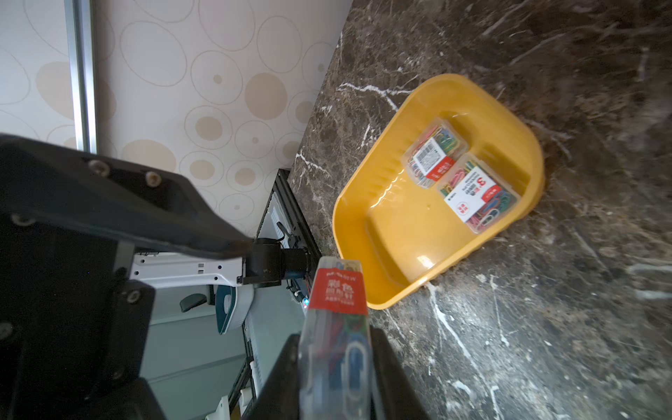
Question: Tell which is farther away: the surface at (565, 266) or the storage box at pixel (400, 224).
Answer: The storage box at pixel (400, 224) is farther.

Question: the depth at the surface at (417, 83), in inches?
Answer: I'd say 13.3in.

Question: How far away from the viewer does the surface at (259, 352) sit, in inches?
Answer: Looks like 29.3in.

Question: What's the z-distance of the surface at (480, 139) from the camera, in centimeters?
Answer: Its depth is about 26.0cm.

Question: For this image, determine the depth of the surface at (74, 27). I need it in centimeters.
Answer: It's about 37.5cm away.

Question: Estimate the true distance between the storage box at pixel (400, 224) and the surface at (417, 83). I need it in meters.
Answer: Estimated: 0.192m.

